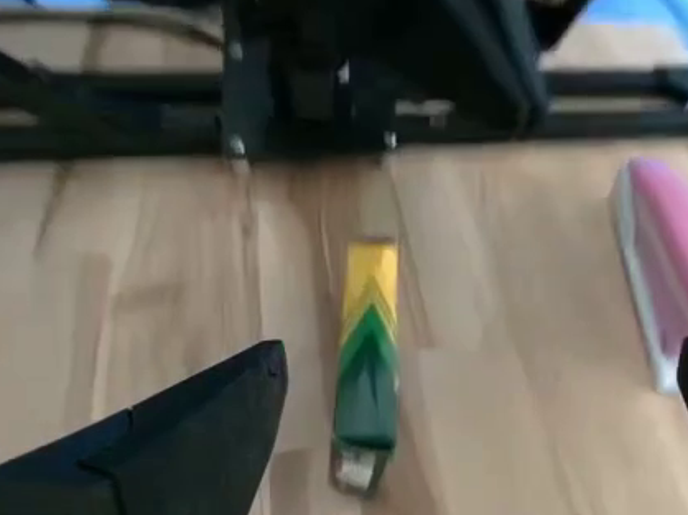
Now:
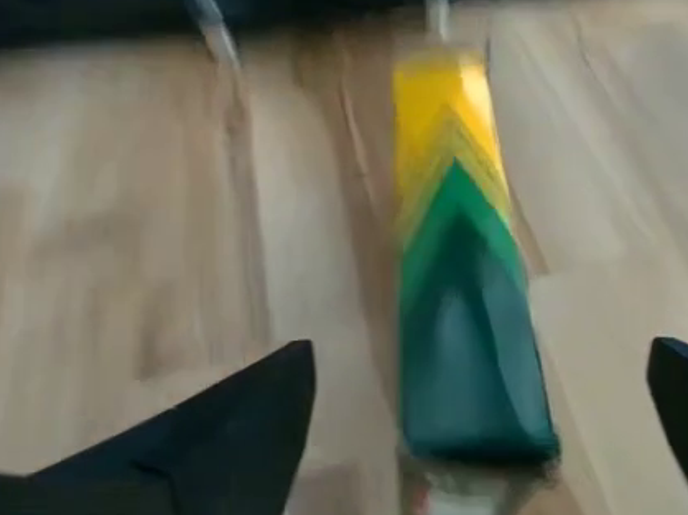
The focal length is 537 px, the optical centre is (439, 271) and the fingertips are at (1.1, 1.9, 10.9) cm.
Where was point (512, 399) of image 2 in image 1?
[382, 420]
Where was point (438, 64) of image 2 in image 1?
[373, 249]
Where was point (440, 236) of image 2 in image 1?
[360, 343]
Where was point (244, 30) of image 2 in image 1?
[258, 160]
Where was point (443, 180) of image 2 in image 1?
[365, 313]
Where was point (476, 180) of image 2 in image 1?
[381, 315]
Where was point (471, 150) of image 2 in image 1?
[381, 299]
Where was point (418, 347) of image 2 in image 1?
[344, 392]
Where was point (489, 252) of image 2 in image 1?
[380, 355]
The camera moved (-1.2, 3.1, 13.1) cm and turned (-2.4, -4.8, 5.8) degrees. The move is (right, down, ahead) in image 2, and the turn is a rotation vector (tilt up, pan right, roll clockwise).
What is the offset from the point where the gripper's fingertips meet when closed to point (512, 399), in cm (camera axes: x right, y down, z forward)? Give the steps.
In image 1: (382, 420)
Lens distortion: small
With the camera's turn undone = (382, 420) rotated by (2.4, 4.8, -5.8) degrees = (441, 398)
Shift in x = 441 − 512 = -71 px
Pixels from centre = 441 − 439 = 2 px
Depth = (focal length × move right − pixels from centre × move ahead) / shift = (537 × (-1.2) − 2 × 13.1) / (-71) = (-644.4 − 26.2) / (-71) = -670.6 / (-71) = 9.4 cm
Right of the camera = (x − centre x) × depth / focal length = (512 − 439) × 9.4 / 537 = 1.3 cm
Down from the camera = (y − centre y) × depth / focal length = (399 − 271) × 9.4 / 537 = 2.2 cm
Offset = (right, down, depth) − fingertips = (1.3, 2.2, 9.4) − (1.1, 1.9, 10.9) = (0.2, 0.3, -1.5) cm
Is that point where the fingertips would close? yes
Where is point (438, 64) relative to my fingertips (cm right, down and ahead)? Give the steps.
In image 1: (373, 249)
Lens distortion: small
With the camera's turn undone = (373, 249) rotated by (2.4, 4.8, -5.8) degrees = (415, 231)
Shift in y = 231 − 64 = 167 px
Pixels from centre = 231 − 271 = -40 px
Depth = (focal length × move down − pixels from centre × move ahead) / shift = (537 × 3.1 − (-40) × 13.1) / 167 = (1664.7 − (-524)) / 167 = 2188.7 / 167 = 13.1 cm
Right of the camera = (x − centre x) × depth / focal length = (438 − 439) × 13.1 / 537 = 0.0 cm
Down from the camera = (y − centre y) × depth / focal length = (64 − 271) × 13.1 / 537 = -5.0 cm
Offset = (right, down, depth) − fingertips = (0.0, -5.0, 13.1) − (1.1, 1.9, 10.9) = (-1.1, -6.9, 2.2) cm
Is that point where the fingertips would close? no
